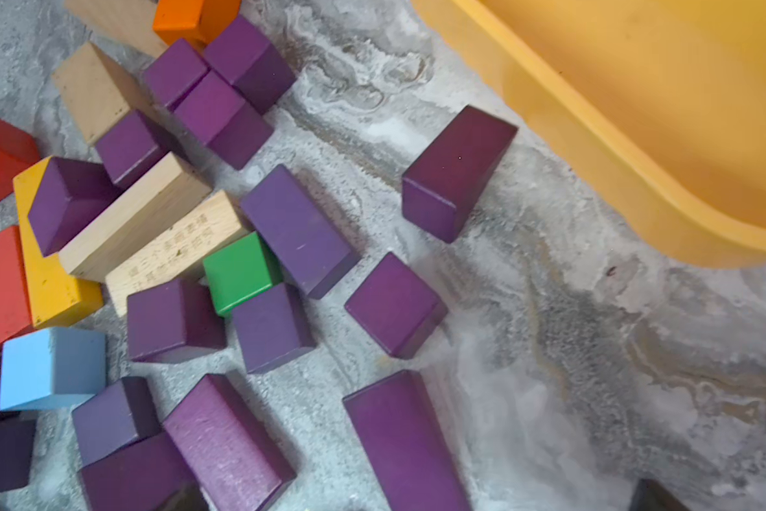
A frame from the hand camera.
If pixels are streamed from the bottom row upward, does the purple cube at pixel (x=446, y=178) arrive before the purple brick at pixel (x=399, y=310)?
No
If a horizontal line swept down the image from its top edge, which would it touch first, the purple cube at pixel (x=446, y=178) or the purple brick at pixel (x=399, y=310)?
The purple cube
